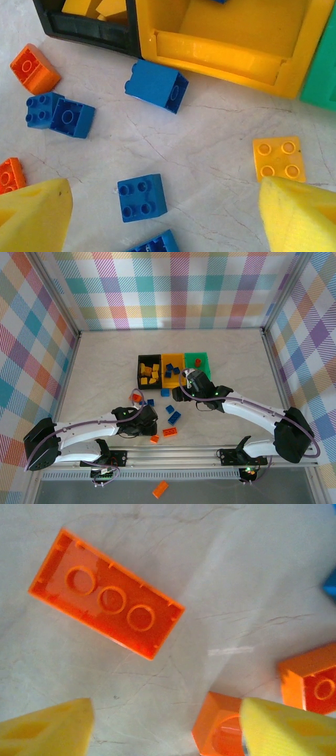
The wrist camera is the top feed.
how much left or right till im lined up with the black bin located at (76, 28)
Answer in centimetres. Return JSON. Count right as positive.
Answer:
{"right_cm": -8.2}
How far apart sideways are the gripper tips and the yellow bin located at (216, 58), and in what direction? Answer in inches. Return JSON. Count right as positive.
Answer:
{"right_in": 1.5}
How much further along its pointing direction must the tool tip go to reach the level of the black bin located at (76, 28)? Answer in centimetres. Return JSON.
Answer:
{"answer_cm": 18.2}
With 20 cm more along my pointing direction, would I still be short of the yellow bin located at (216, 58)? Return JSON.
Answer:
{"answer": false}
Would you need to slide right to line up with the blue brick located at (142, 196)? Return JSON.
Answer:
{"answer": false}
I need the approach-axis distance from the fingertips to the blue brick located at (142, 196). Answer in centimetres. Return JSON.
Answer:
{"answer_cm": 8.0}
